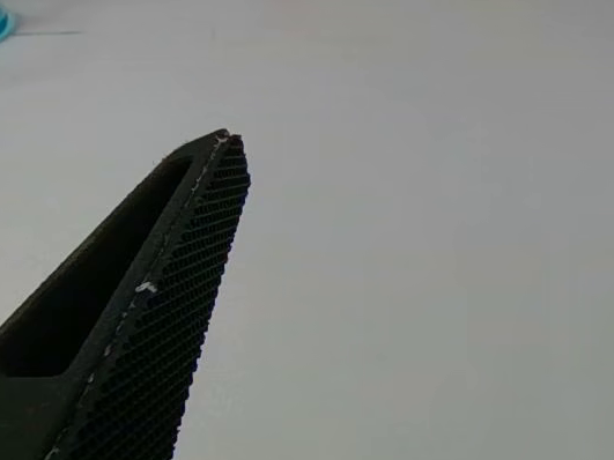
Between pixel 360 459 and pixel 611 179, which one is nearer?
pixel 360 459

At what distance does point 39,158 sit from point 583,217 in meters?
0.259

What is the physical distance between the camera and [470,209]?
1.033 ft

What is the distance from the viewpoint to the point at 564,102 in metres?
0.364

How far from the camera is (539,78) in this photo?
384 mm

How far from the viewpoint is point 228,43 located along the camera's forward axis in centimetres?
46.2

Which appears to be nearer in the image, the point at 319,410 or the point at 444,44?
the point at 319,410

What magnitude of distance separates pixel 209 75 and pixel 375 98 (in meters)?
0.099

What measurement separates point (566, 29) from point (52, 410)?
0.406 metres

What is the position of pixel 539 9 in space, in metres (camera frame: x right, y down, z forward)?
(0.142, -0.136, 0.442)

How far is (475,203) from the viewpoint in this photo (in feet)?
1.039

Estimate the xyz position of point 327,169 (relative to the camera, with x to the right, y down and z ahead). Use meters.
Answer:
(0.011, -0.028, 0.352)

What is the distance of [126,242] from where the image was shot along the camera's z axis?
4.16 inches

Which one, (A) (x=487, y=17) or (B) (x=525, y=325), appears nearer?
(B) (x=525, y=325)

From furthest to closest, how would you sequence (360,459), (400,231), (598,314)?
(400,231) → (598,314) → (360,459)

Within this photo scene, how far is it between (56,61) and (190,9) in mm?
89

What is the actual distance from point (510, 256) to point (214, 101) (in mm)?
192

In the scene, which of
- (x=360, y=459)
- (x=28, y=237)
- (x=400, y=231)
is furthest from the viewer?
(x=28, y=237)

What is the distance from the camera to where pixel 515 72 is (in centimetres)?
39.2

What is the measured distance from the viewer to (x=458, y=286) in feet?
0.928

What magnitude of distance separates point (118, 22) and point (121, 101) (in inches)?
3.95

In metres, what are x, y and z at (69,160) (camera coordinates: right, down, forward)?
(-0.109, -0.034, 0.389)

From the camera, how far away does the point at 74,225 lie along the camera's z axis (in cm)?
35.1
